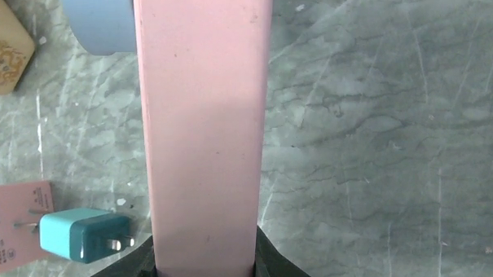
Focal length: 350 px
If this photo were mirrored by mistake, on which side of the long pink socket strip would the teal plug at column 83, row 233 appear, right or left?
Answer:
right
If some code reports x(the teal plug) < x(the long pink socket strip) for this photo, which way across the image, right or left, does its x-axis run?
Answer:
right
In pixel coordinates with the origin at the top-left and y increasing downward, which has the larger y value: the long pink socket strip or the teal plug?
Answer:
the teal plug
Towing the long pink socket strip and the teal plug away from the lens together, is the teal plug the trailing one?
Answer:
no
With pixel rows counted downward from the top edge, which has the larger row number, the long pink socket strip or the teal plug?
Answer:
the teal plug
If I tell someone to run a cable straight from the camera to one object, which needs more cable, the teal plug or the long pink socket strip?
Answer:
the teal plug
